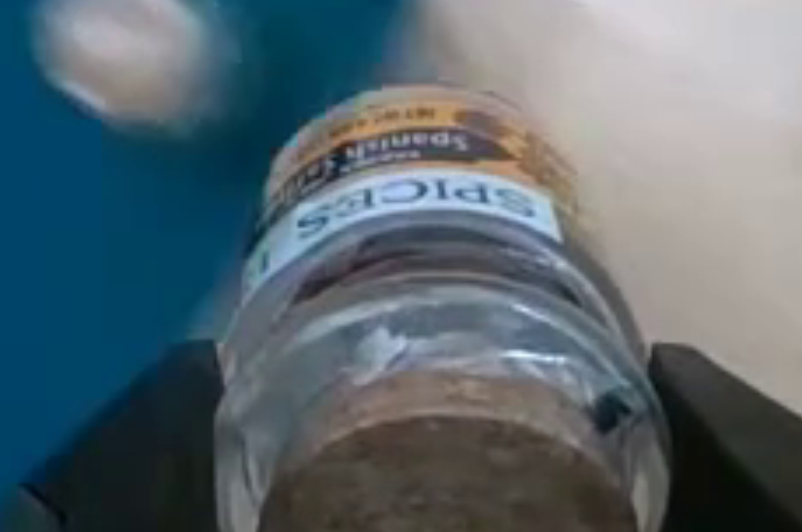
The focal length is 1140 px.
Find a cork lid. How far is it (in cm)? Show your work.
Location: (429, 400)
Edges: (260, 525), (635, 525)
Size in pixels = 635 - 260 = 375 px
Physical size ≈ 2.9 cm
Depth = focal length * physical size / size in pixels = 1140 * 2.9 / 375 = 8.8 cm
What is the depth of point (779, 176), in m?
0.27
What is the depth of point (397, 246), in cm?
9.8
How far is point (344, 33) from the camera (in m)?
0.28
